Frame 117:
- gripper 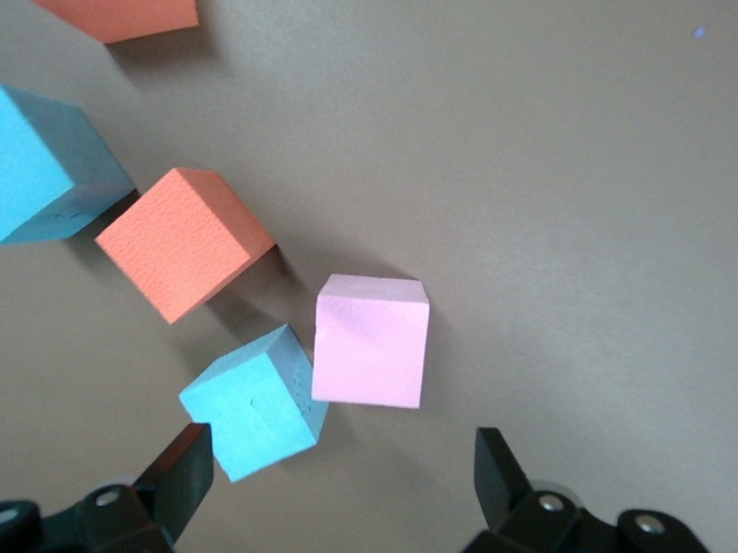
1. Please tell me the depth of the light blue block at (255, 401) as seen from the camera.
The camera is 25.2 cm from the light blue block at (255, 401).
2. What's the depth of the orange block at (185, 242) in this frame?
The camera is 23.3 cm from the orange block at (185, 242).
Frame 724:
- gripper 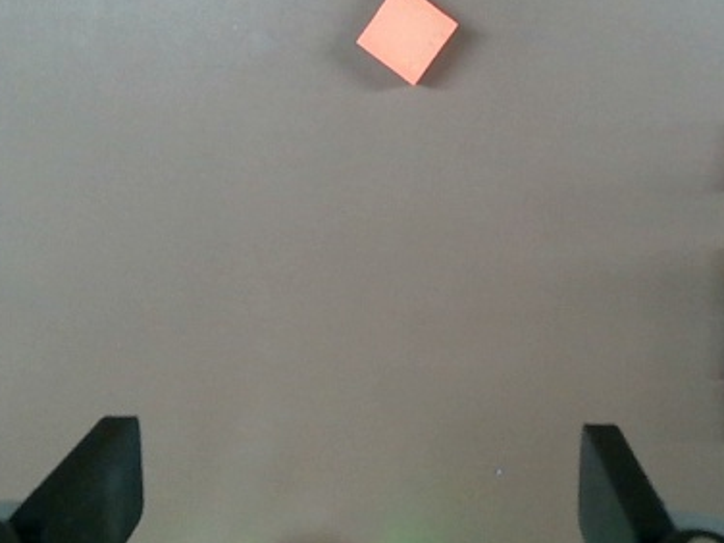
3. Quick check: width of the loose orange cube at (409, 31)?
About 6.3 cm, judging by the image.
